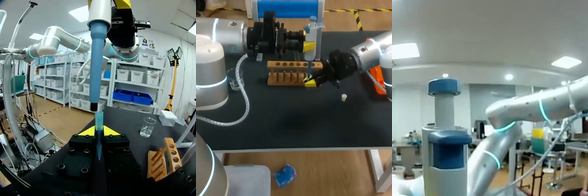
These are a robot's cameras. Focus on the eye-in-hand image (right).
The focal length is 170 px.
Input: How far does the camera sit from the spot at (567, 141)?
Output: About 3975mm.
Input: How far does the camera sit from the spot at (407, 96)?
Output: About 4720mm.
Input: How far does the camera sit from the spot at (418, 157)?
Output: About 3267mm.
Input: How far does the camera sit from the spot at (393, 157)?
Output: About 3271mm.
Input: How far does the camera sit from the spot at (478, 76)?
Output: About 4824mm.
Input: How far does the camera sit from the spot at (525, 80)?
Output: About 5475mm.
